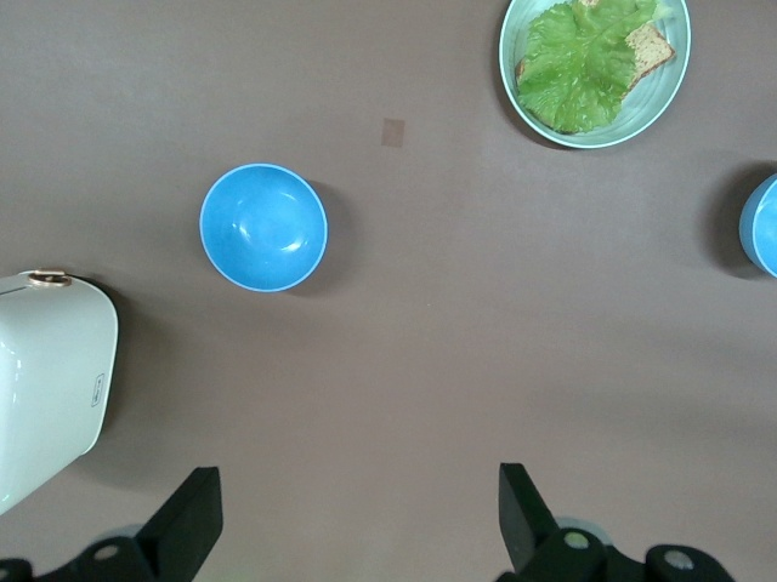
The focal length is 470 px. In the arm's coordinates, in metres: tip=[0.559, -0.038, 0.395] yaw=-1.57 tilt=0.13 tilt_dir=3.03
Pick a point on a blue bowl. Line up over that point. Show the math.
Blue bowl: pixel (262, 217)
Spot straight below the gripper: (388, 273)
Offset right in the image ≈ -0.143 m
Offset up in the image ≈ 0.069 m
Image right, in the arm's axes = (cos(yaw), sin(yaw)) = (cos(-1.57), sin(-1.57)) = (0.001, -1.000)
Image up, in the arm's axes = (-sin(yaw), cos(yaw)) = (1.000, 0.001)
Move = offset right × image right + offset up × image up = -0.143 × (0.001, -1.000) + 0.069 × (1.000, 0.001) = (0.069, 0.143) m
Target = tip + move = (0.559, -0.038) + (0.069, 0.143) = (0.628, 0.105) m
Length of the move = √(0.069² + 0.143²) = 0.159 m
Lined up before moving (within 0.02 m)? 0.159 ≥ 0.02, so no
